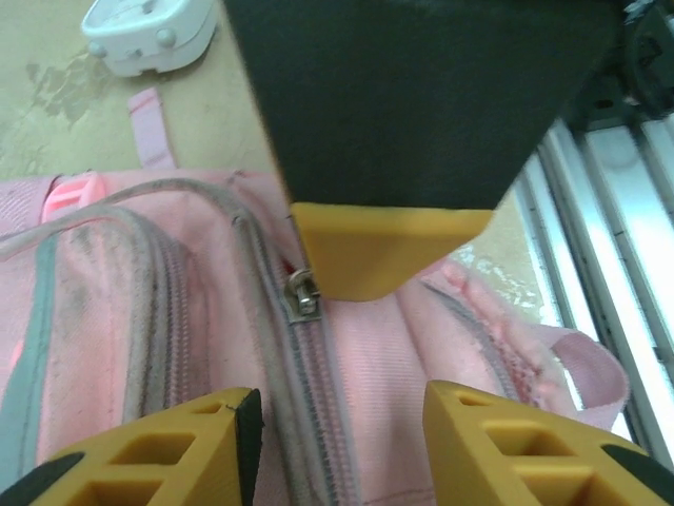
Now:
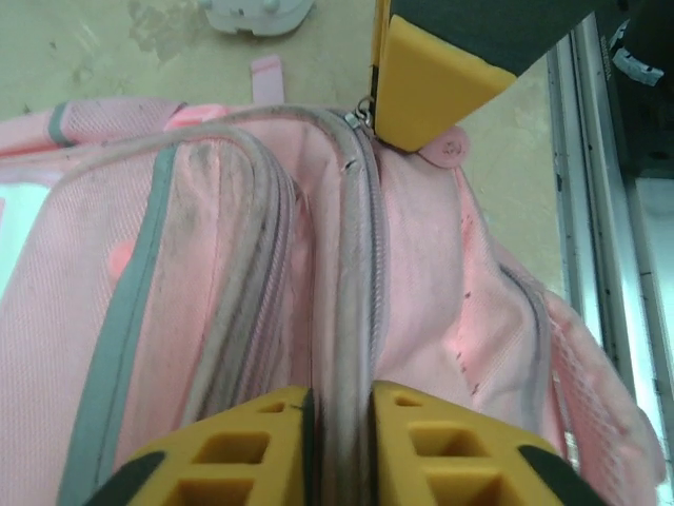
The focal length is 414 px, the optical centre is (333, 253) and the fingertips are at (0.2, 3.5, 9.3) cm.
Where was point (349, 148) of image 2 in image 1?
[231, 207]
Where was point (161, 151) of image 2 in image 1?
[41, 243]
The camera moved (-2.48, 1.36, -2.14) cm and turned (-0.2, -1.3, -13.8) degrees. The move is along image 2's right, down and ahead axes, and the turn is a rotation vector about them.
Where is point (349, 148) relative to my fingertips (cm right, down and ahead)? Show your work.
In image 1: (231, 207)
Lens distortion: small
Corrected for the turn = (231, 207) rotated by (0.2, 1.3, 13.8) degrees = (255, 184)
Shift in x = 255 - 349 = -94 px
Pixels from centre = 255 - 333 = -78 px
Depth = (focal length · move right - pixels from centre · move ahead) / shift = (414 · (-2.48) - (-78) · (-2.14)) / (-94) = (-1026.72 - 166.92) / (-94) = -1193.64 / (-94) = 12.7 cm
Right of the camera = (x - centre x) · depth / focal length = (349 - 333) · 12.7 / 414 = 0.5 cm
Down from the camera = (y - centre y) · depth / focal length = (148 - 253) · 12.7 / 414 = -3.2 cm
Offset = (right, down, depth) - fingertips = (0.5, -3.2, 12.7) - (0.2, 3.5, 9.3) = (0.3, -6.7, 3.4) cm
Between the fingers? no
